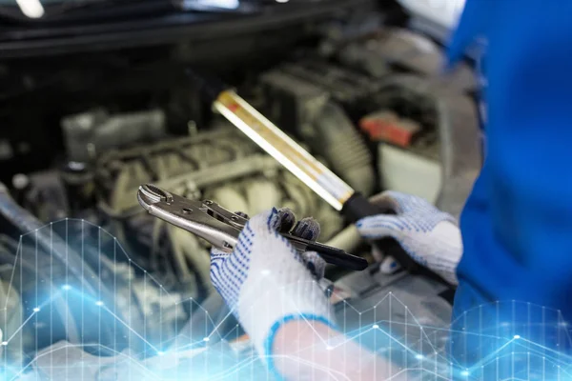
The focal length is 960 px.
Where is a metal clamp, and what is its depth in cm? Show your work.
Position in the image: (225, 224)
Edge pixels: (137, 197), (366, 266)
Size in the image = √((366 - 137)² + (266 - 197)²) = 239 px
Actual size ≈ 23.6 cm
Depth = focal length · actual size / size in the image = 960 · 23.6 / 239 = 94.8 cm
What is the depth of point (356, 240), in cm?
124.7
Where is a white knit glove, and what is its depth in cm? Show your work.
Position in the image: (272, 277)
Edge pixels: (270, 210), (270, 363)
Size in the image = 363 - 210 = 153 px
Actual size ≈ 14.3 cm
Depth = focal length · actual size / size in the image = 960 · 14.3 / 153 = 89.7 cm
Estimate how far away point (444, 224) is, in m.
1.222
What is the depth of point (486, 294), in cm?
104.4
